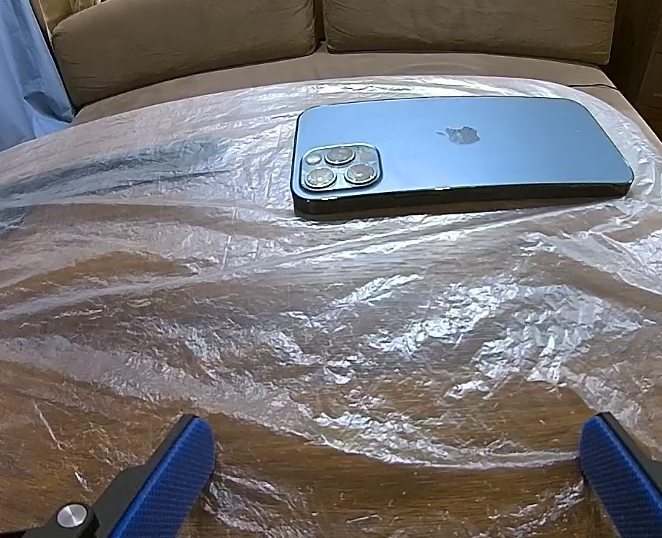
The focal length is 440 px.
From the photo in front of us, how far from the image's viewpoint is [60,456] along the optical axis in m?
0.113

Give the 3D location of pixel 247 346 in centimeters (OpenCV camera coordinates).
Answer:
(-2.5, 2.2, 12.8)

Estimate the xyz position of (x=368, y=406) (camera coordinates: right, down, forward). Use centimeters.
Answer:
(0.9, 3.6, 11.2)

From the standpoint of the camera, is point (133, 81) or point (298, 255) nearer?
point (298, 255)

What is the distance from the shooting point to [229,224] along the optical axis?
165 millimetres

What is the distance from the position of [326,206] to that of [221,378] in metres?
0.070

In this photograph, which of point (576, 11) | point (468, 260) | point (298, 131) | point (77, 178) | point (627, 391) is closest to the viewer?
point (627, 391)

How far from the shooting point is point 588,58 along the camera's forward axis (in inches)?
43.15

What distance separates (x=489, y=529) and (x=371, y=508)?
29mm

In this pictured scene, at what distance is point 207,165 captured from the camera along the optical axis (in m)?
0.195

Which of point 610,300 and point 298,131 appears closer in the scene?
point 610,300

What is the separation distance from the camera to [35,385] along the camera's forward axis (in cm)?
13.1

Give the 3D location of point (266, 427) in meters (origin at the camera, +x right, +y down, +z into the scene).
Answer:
(-0.018, 0.041, 0.112)

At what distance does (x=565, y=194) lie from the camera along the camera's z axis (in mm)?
151

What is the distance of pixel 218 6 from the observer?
113.7cm

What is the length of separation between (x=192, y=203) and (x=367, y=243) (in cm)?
7.8

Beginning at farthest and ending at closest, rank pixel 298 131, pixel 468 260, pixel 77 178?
pixel 77 178, pixel 298 131, pixel 468 260

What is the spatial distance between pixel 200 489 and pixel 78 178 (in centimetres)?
19.0

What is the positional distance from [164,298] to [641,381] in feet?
0.507

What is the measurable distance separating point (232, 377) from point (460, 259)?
3.12 inches

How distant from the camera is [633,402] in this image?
0.098 metres

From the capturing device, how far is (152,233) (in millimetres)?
169
